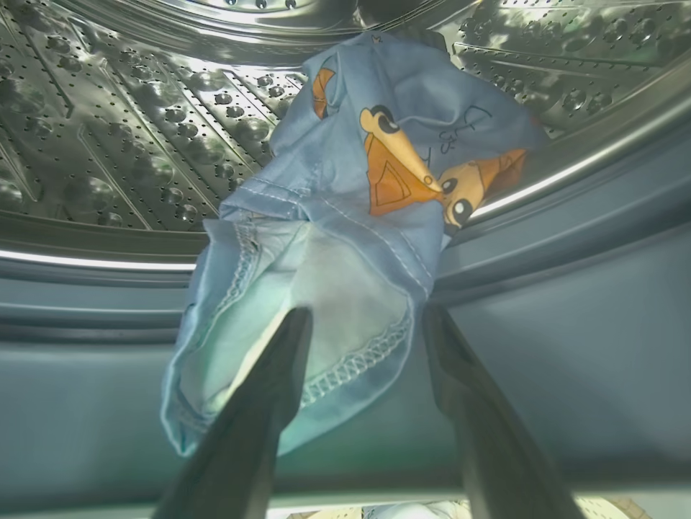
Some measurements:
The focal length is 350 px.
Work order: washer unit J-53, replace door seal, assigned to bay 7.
Is it the steel drum located at (98, 107) or the spot at (378, 174) that's closer to the camera?
the spot at (378, 174)
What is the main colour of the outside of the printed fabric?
The outside of the printed fabric is mainly blue.
If I'm looking through this camera, how far away is the spot at (73, 273)? Round it.
approx. 14 centimetres
What distance is there between the steel drum located at (98, 107) and the spot at (129, 348)? Round it.
approx. 23 centimetres
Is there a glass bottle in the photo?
No.
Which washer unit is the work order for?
The work order is for washer unit J-53.
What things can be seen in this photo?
A perforated metal drum, a printed piece of fabric, a grey rim and two gripper fingers.
does the spot at (581, 78) sit further than 10 centimetres away from the lens
yes
